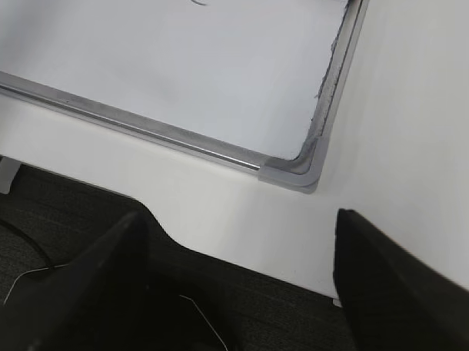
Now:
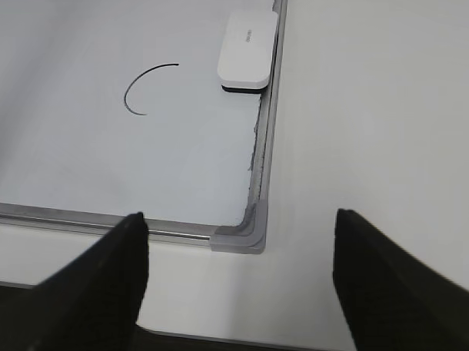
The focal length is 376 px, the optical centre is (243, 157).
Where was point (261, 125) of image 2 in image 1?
[340, 42]
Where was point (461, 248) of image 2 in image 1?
out of view
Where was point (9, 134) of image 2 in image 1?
[54, 4]
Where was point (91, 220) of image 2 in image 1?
[135, 122]
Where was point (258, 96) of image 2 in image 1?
[345, 2]
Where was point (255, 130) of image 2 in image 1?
[333, 47]
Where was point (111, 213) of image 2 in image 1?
[159, 120]
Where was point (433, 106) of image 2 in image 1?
out of view
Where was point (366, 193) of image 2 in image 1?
[448, 150]
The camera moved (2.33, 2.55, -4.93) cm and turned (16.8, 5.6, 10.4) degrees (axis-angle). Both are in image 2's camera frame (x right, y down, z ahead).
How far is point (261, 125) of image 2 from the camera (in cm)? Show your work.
In image 1: (340, 42)
Lens distortion: small
Corrected for the turn = (340, 42) rotated by (-16.8, -5.6, -10.4) degrees = (287, 145)
Shift in x = 287 - 261 = 26 px
Pixels from centre = 287 - 243 = 44 px
Depth = (focal length * move right - pixels from centre * move ahead) / shift = (376 * 2.33 - 44 * (-4.93)) / 26 = (876.08 - (-216.92)) / 26 = 1093 / 26 = 42.0 cm
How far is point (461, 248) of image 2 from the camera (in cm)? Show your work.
In image 1: out of view, so can't triangulate
Estimated depth ≈ 34.6 cm
